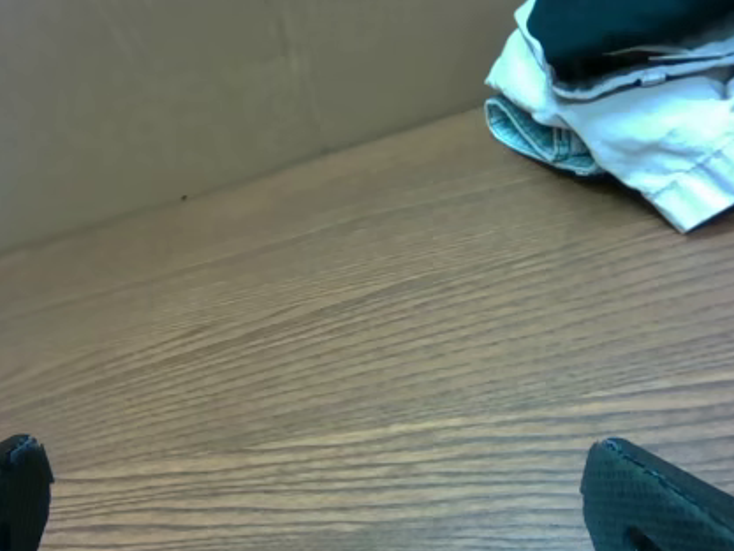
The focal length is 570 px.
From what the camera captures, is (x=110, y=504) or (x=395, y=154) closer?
(x=110, y=504)

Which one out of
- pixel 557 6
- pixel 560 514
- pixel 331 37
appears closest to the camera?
pixel 560 514

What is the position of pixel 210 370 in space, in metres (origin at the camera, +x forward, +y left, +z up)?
(0.384, 0.107, -0.065)

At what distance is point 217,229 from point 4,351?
0.743 feet

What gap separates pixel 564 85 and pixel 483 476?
0.786ft

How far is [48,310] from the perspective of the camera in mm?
538

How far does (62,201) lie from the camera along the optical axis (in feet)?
2.156

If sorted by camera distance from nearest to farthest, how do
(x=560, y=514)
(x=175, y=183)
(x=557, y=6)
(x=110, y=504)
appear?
(x=560, y=514)
(x=110, y=504)
(x=557, y=6)
(x=175, y=183)

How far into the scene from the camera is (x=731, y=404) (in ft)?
0.841

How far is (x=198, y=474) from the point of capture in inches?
12.37

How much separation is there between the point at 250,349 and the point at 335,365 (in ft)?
0.235

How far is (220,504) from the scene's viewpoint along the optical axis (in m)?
0.293

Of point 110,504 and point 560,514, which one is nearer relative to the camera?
point 560,514

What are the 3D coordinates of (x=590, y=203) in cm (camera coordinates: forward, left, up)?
(39.7, -14.9, 4.9)

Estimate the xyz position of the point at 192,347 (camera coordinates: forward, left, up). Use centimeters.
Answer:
(41.0, 12.8, -5.3)

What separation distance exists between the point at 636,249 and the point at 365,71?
1.055 feet

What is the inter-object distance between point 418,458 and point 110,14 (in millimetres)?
487

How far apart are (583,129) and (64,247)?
1.942 feet

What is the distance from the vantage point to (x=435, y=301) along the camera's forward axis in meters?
0.368

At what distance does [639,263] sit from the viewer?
1.114 feet

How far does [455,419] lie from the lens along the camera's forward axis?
29.2cm

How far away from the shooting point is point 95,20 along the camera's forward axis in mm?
515

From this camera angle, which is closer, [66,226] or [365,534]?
[365,534]
